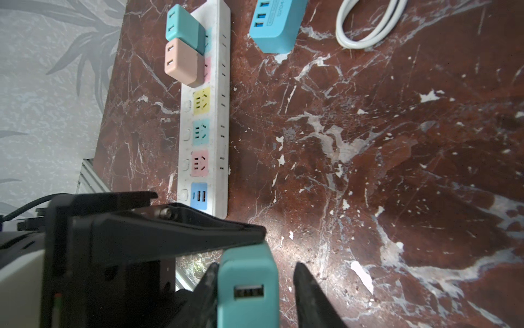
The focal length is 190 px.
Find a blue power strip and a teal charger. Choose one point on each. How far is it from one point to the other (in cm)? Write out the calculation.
Blue power strip: at (279, 15), depth ~ 20.6 cm
Teal charger: at (248, 271), depth ~ 7.6 cm
Gap in the image plane ~ 19.9 cm
Depth gap = 20.6 - 7.6 = 13.0 cm
Straight-line distance = sqrt(gap in the image plane**2 + depth gap**2) = sqrt(19.9**2 + 13.0**2) = 23.8 cm
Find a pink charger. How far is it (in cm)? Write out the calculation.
Position in the image: (184, 60)
Opposite edges: (175, 79), (193, 49)
Apparent span = sqrt((193 - 175)**2 + (79 - 49)**2) = 35 px
True span ~ 4.5 cm
Distance = focal length * true span / apparent span = 190 * 4.5 / 35 = 24.4 cm
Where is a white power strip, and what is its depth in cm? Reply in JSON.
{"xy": [204, 101], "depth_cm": 26.4}
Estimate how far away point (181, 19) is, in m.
0.24
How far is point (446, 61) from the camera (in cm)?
15.3
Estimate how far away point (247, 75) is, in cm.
26.5
